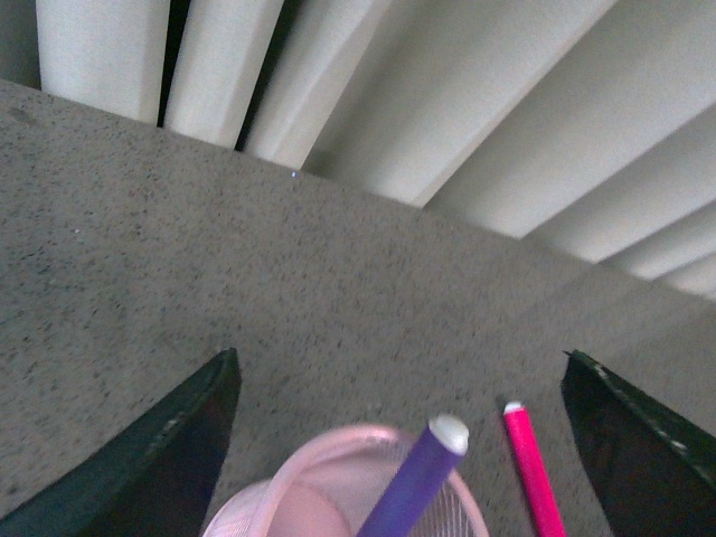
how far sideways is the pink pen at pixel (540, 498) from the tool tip Right 11.2 centimetres.
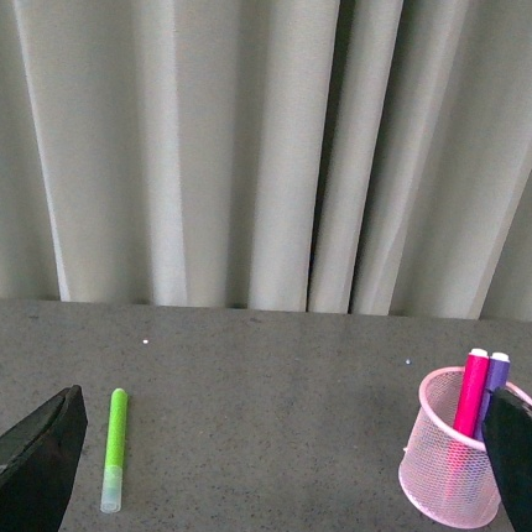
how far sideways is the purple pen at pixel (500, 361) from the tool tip Right 18.8 centimetres.
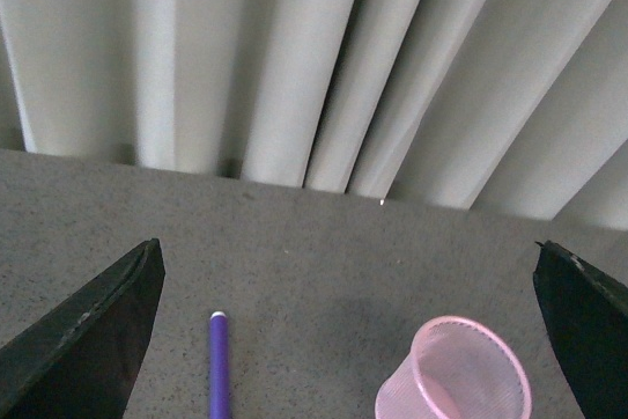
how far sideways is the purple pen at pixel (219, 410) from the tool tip Left 7.4 centimetres.
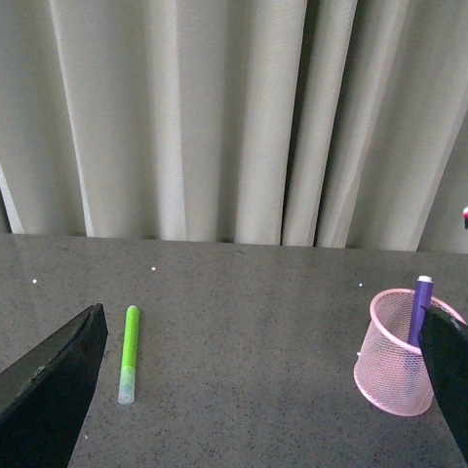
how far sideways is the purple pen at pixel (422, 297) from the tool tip Right 19.2 centimetres.
